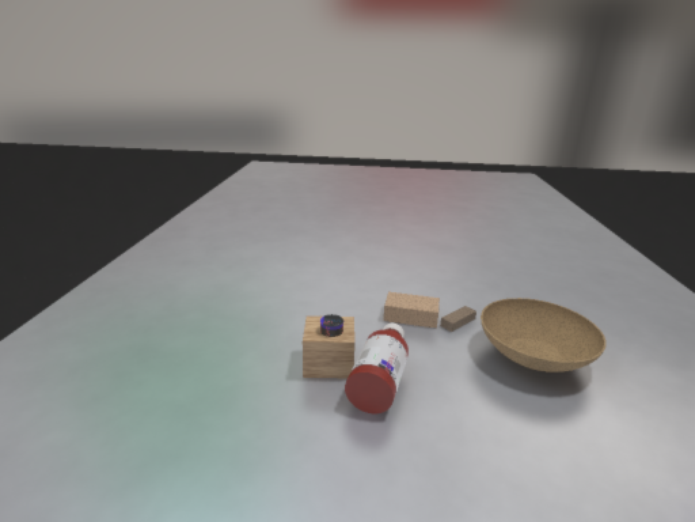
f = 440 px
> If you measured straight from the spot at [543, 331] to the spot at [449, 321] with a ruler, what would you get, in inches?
5.4
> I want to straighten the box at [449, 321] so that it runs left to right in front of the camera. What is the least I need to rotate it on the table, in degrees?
40
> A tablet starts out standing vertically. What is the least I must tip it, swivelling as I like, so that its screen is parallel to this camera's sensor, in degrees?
24
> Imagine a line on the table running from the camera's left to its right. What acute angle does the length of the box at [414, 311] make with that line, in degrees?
12
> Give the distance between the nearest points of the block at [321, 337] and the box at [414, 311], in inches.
3.7
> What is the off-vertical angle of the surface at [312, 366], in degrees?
0
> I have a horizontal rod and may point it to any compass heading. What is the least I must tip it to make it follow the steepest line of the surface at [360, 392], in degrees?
90
